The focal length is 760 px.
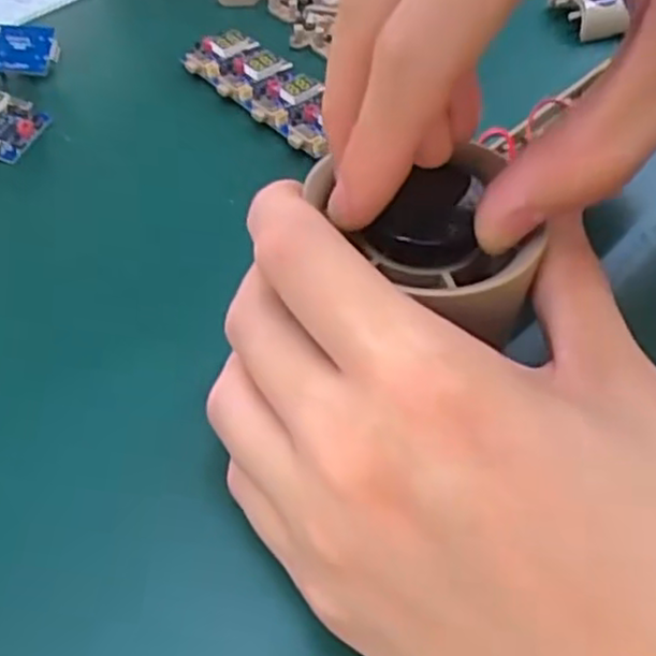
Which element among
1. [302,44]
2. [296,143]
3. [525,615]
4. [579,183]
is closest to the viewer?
[525,615]

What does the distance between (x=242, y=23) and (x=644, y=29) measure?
23.3 centimetres

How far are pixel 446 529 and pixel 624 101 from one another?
0.295 ft

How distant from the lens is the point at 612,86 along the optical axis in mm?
150

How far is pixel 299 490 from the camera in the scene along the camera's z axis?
0.157 meters

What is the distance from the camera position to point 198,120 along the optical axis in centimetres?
29.3

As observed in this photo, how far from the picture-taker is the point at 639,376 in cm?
16.4

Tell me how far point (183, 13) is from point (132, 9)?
2.4cm

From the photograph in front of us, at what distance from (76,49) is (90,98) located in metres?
0.033

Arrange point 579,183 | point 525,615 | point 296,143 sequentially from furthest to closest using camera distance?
point 296,143, point 579,183, point 525,615

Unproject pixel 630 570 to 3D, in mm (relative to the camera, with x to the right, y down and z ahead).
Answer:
(51, 41, 131)

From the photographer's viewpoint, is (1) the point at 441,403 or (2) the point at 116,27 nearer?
(1) the point at 441,403

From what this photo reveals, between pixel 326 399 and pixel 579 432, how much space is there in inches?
1.89

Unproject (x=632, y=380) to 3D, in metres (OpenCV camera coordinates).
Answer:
(0.064, 0.011, 0.162)

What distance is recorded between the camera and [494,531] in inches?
5.39

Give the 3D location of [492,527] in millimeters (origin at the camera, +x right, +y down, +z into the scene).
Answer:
(29, 35, 137)

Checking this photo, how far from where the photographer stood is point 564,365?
0.164 meters

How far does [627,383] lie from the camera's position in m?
0.161

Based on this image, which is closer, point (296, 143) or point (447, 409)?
point (447, 409)

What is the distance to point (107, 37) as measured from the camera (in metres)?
0.325

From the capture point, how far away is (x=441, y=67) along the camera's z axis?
14.1 cm

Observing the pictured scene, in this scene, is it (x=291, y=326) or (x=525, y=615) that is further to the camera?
(x=291, y=326)

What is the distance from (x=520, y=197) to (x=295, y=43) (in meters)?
0.194
